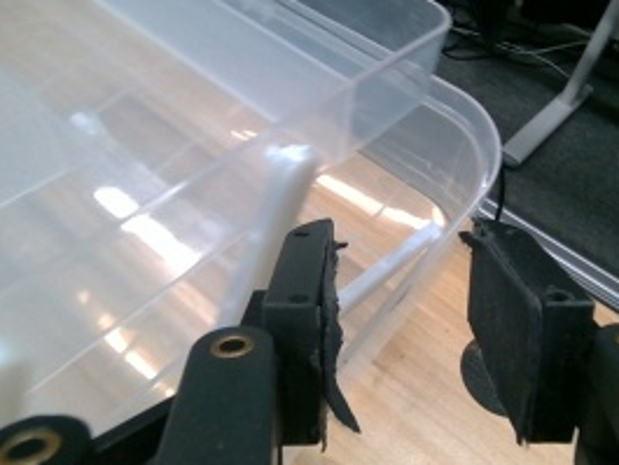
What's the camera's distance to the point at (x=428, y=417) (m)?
about 0.262 meters
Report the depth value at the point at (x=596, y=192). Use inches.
about 49.6 inches
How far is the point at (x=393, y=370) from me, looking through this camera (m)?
about 0.277 meters
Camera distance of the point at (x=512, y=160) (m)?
about 1.288 meters
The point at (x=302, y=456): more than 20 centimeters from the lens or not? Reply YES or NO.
YES
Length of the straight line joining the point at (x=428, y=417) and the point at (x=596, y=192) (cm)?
about 123.1 centimeters
